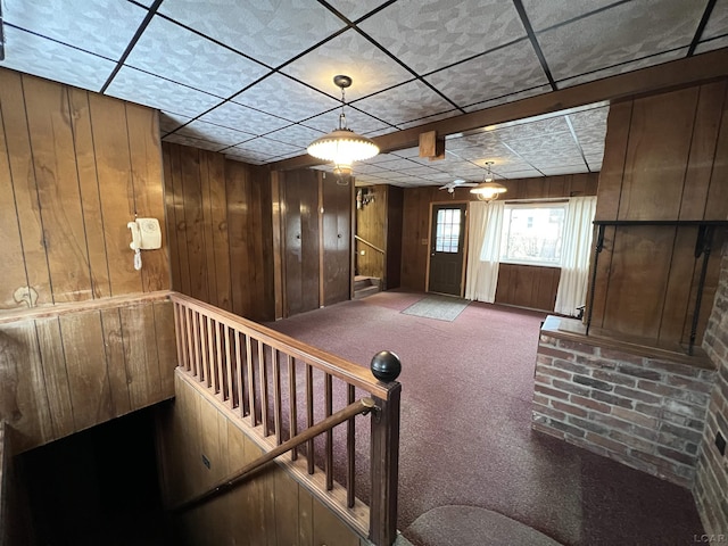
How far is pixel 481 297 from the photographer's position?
601 cm

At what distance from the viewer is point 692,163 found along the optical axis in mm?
1700

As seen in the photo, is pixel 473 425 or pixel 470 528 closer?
pixel 470 528

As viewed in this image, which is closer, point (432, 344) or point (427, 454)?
point (427, 454)

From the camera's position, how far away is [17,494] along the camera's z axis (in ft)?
6.63

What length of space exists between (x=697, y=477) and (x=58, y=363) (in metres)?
4.01

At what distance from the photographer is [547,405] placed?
2129mm

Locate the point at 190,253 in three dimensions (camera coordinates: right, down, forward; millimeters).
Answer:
(-2147, -246, 3678)

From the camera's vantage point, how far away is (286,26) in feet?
4.69

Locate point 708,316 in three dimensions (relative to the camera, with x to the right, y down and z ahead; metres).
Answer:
(2.02, 0.26, 1.75)

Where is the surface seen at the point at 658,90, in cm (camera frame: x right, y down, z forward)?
(173, -108, 175)

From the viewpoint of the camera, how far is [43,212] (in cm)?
200

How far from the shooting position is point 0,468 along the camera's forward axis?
158cm

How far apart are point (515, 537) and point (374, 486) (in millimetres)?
836

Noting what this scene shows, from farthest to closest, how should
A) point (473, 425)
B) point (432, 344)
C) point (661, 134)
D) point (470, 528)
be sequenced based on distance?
point (432, 344) > point (473, 425) > point (661, 134) > point (470, 528)

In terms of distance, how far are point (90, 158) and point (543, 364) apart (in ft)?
11.8

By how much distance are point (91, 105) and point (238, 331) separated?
6.49 feet

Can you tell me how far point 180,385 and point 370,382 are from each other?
7.26 feet

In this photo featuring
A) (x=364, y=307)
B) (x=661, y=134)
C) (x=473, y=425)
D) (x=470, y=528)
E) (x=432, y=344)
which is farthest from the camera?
(x=364, y=307)

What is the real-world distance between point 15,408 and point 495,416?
11.0 feet

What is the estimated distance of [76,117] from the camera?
2088mm

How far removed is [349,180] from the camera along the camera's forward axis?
5.32 metres
